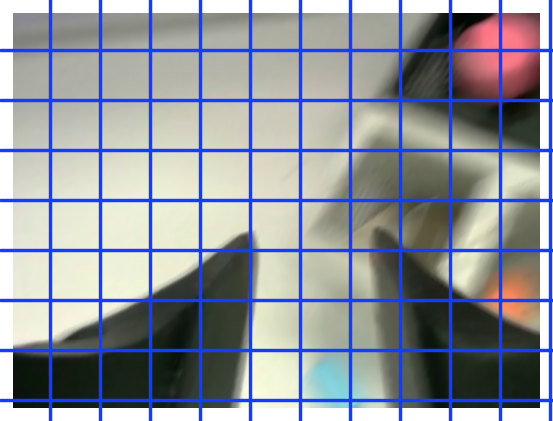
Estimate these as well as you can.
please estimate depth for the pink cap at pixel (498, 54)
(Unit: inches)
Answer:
Roughly 10.7 inches
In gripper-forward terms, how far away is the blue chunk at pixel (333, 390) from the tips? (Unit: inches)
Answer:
Roughly 0.8 inches
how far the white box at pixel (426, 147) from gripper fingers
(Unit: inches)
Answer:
Roughly 6.1 inches
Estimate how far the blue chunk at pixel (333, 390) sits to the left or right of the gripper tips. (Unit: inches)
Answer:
Right: 0.3 inches
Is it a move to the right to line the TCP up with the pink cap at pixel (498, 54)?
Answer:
Yes
